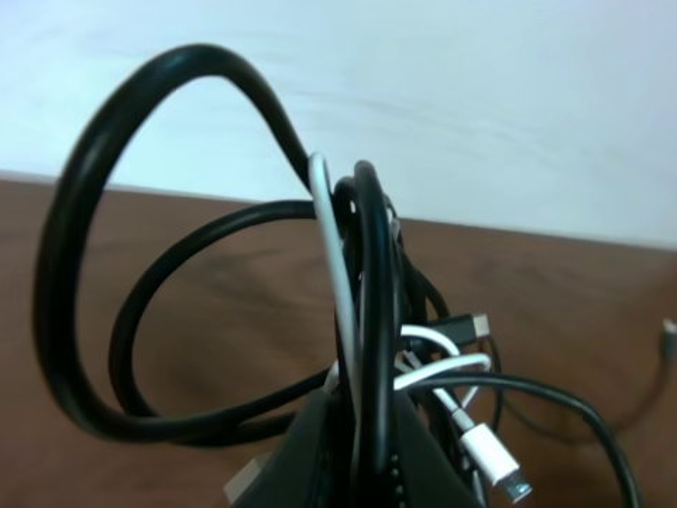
Pixel (368, 147) has a depth from the camera of 49 cm.
In this image, the depth of pixel (631, 110) is roughly 53 cm.
A string stretched from pixel (368, 147) to pixel (631, 110) would measure 33 cm.
Seen from the camera, pixel (124, 20) lies at a depth of 35 cm.
The vector from pixel (124, 20) to pixel (301, 188) has a length of 23 cm.
Pixel (594, 216) and pixel (134, 209) are 63 cm apart.
The depth of pixel (134, 209) is 44 cm.
